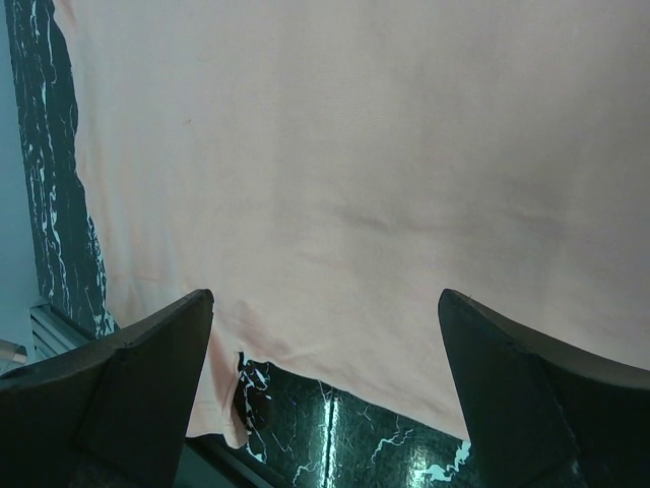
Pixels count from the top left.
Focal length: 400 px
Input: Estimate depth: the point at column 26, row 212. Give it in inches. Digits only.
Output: 24
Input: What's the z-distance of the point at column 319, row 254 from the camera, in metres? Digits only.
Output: 0.25
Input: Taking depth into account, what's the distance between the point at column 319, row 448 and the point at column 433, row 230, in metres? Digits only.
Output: 0.18
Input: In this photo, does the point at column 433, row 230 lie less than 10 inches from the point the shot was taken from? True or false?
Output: True.
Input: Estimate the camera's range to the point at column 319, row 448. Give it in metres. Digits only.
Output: 0.28
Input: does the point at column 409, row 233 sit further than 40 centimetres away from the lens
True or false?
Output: False.
